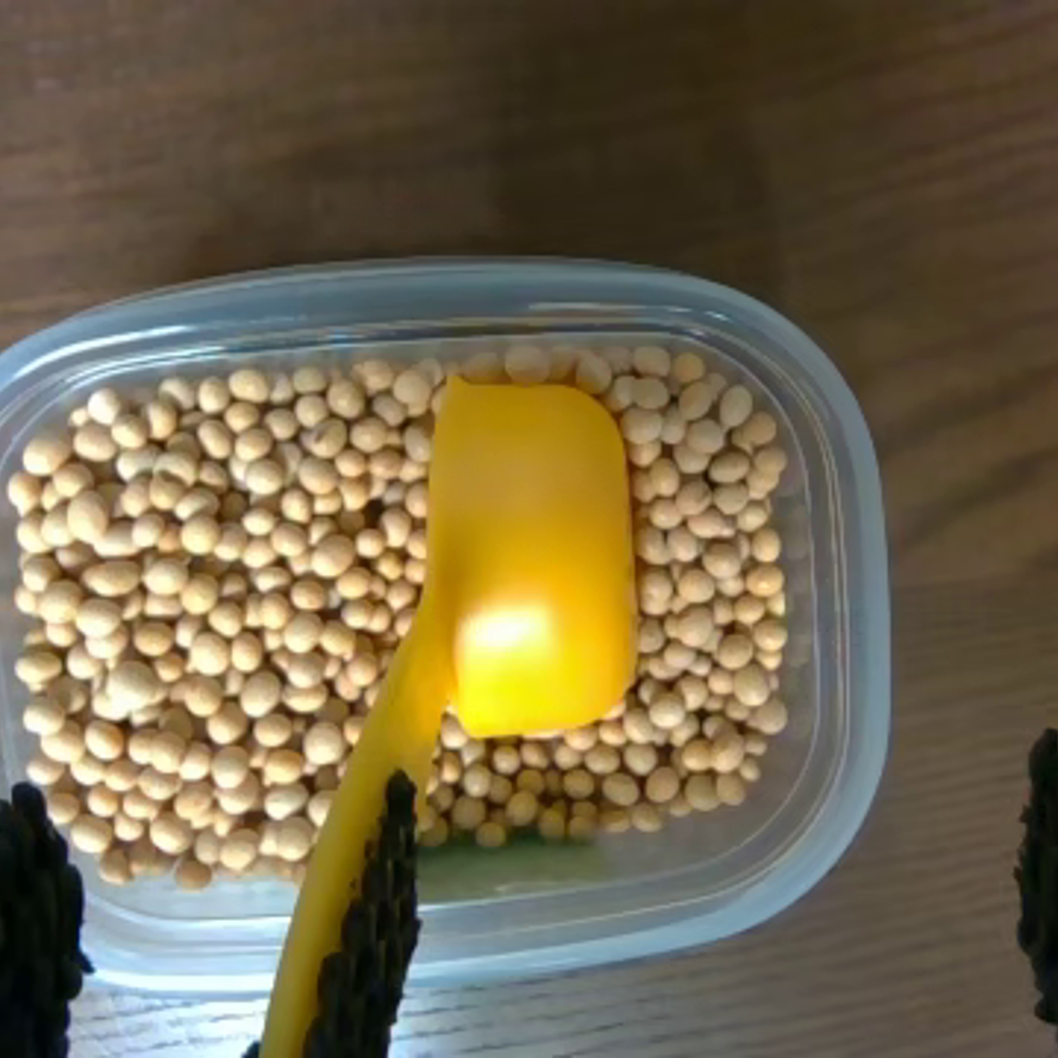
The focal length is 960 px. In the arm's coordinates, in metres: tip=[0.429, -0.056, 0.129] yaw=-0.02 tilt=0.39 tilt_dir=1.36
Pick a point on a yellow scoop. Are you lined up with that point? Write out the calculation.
Yellow scoop: pixel (518, 642)
Spot straight below the gripper: (493, 719)
Error right in the picture ≈ 0.004 m
Error up in the picture ≈ 0.013 m
Picture right, in the arm's axes = (cos(yaw), sin(yaw)) = (cos(-0.02), sin(-0.02)) = (1.000, -0.020)
Picture up, in the arm's axes = (-sin(yaw), cos(yaw)) = (0.020, 1.000)
Move = error right × picture right + error up × picture up = 0.004 × (1.000, -0.020) + 0.013 × (0.020, 1.000) = (0.004, 0.013) m
New position = tip + move = (0.429, -0.056) + (0.004, 0.013) = (0.433, -0.043) m
Distance to move = √(0.004² + 0.013²) = 0.014 m
Lined up (within 0.02 m)? 0.014 < 0.02, so yes
